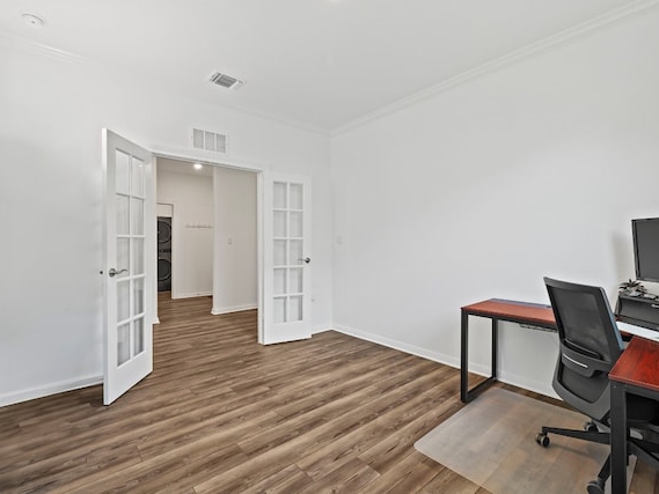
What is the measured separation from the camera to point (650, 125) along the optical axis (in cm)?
221

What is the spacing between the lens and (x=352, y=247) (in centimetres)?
432

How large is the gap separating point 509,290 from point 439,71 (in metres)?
2.09

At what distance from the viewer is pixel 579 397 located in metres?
1.74

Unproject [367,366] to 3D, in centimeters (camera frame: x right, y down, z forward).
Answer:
(38, 119, 325)

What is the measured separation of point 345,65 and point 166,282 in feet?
21.6

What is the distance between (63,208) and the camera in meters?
2.63

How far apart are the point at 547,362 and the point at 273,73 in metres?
3.42

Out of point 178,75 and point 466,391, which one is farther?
point 178,75

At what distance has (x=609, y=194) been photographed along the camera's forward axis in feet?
7.72

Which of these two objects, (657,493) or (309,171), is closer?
(657,493)

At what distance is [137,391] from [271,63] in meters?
3.02

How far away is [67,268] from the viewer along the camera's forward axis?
2.66 m

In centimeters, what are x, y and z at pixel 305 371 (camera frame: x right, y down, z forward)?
(-23, 119, 309)

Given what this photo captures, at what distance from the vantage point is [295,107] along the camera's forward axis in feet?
12.4

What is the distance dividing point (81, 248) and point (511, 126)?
3821mm

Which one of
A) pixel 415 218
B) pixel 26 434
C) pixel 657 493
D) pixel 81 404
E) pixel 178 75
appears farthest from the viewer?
pixel 415 218

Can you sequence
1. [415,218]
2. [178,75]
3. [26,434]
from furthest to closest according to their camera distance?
[415,218]
[178,75]
[26,434]

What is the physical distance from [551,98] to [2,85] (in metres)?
4.24

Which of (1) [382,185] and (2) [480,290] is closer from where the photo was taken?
(2) [480,290]

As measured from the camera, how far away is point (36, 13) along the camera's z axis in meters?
2.18

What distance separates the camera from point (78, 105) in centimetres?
270

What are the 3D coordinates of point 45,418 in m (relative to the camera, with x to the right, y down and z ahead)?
(-1.99, 1.20, 2.23)
